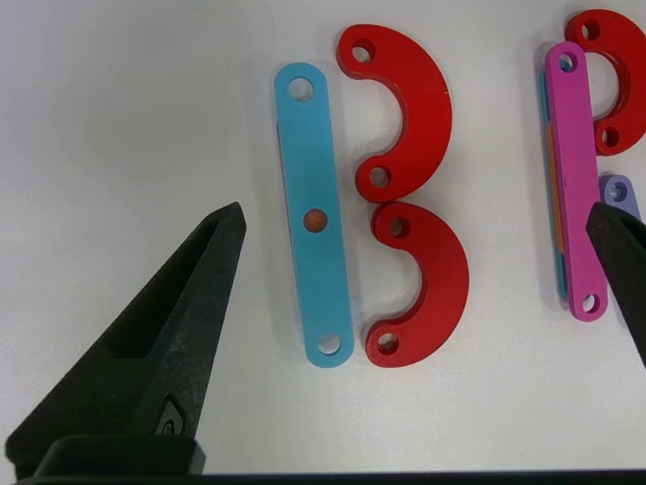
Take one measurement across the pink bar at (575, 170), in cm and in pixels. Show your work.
Actual span ≈ 13.0 cm
Opposite edges: (563, 42), (591, 320)
Span in the image = √((591 - 563)² + (320 - 42)²) = 279 px
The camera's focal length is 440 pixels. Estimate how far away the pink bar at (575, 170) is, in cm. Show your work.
Depth = focal length · actual span / span in the image = 440 · 13.0 / 279 = 20.5 cm
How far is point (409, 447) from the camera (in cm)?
20.3
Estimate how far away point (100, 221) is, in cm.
16.4
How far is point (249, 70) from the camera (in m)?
0.17
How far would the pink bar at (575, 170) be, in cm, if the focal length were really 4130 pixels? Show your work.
Depth = focal length · actual span / span in the image = 4130 · 13.0 / 279 = 192.4 cm
